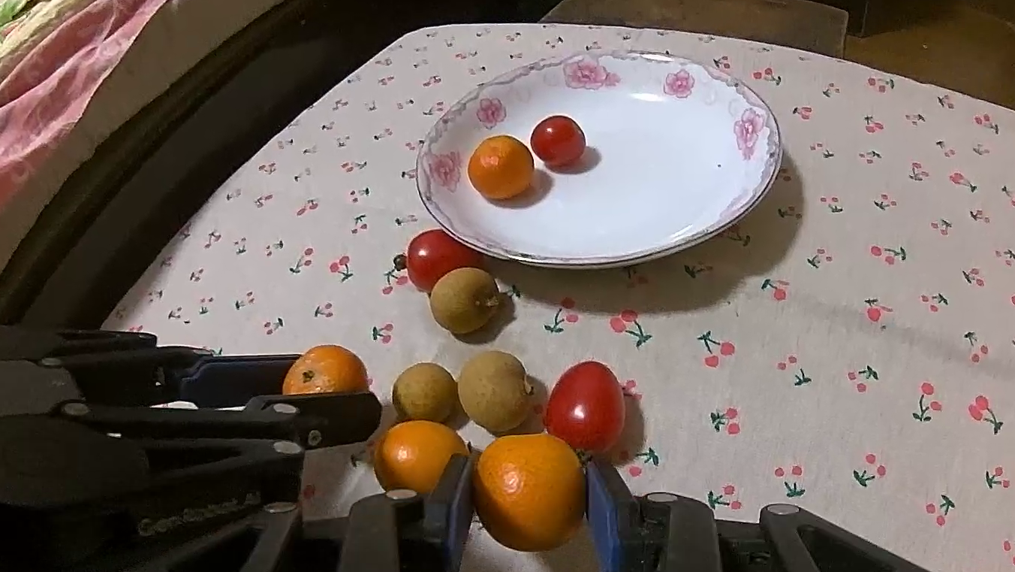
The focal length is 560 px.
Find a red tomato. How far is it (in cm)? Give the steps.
Location: (586, 409)
Opposite edges: (550, 395), (625, 414)
Apparent size = sqrt((625 - 550)^2 + (414 - 395)^2) = 77 px
Actual size: about 2.8 cm
Depth = focal length * actual size / apparent size = 560 * 2.8 / 77 = 20.4 cm
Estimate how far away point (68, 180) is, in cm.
28.9
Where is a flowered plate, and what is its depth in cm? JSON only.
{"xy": [682, 155], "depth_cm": 28.6}
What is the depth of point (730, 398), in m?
0.208
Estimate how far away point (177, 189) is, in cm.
36.7
